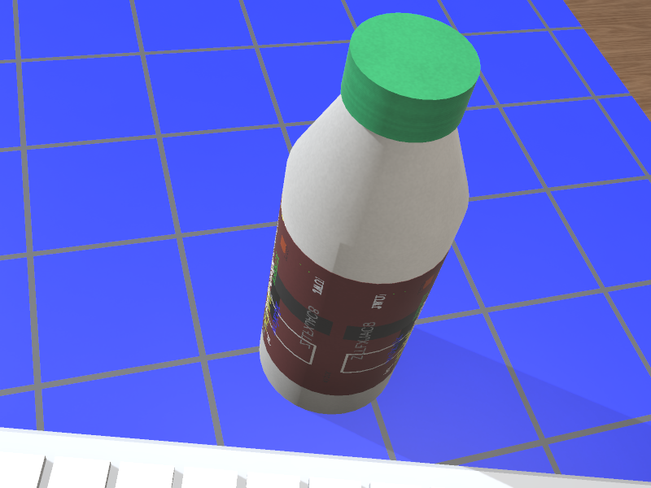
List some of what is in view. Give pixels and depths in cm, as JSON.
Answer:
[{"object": "bottle", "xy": [368, 214], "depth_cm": 18.2}]

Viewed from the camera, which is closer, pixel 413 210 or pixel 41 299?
pixel 413 210

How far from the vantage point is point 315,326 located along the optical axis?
0.722ft

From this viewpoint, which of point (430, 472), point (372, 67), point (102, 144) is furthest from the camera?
point (102, 144)

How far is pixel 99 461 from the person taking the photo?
22.4 cm

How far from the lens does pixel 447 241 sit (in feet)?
0.645

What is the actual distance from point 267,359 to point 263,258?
52 mm

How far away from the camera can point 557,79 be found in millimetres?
395

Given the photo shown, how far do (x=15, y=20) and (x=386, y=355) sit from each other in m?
0.253

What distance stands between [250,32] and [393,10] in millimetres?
83

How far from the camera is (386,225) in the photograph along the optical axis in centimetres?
18.3

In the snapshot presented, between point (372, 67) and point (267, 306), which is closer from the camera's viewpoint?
point (372, 67)

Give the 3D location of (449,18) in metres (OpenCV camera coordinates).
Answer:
(0.068, -0.124, 0.414)

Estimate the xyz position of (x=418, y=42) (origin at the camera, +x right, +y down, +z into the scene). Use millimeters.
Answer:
(21, -46, 172)

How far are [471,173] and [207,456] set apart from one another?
18.0 centimetres

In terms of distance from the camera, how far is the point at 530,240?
1.064 feet

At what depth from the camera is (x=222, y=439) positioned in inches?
9.89

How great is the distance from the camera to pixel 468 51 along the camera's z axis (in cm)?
17.3
